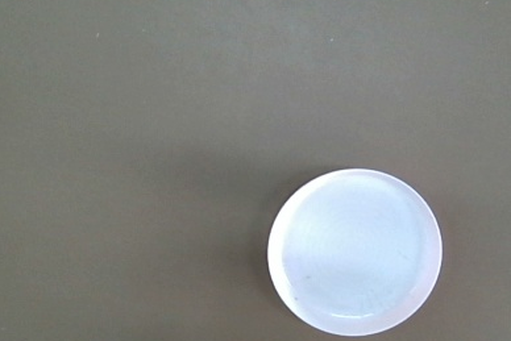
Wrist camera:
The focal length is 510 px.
- Give me the width of the white plate, please. (Unit: m) Just the number.
= 0.185
- How far away does the white plate sit from the point where this was shot, in m? Just the number.
= 0.553
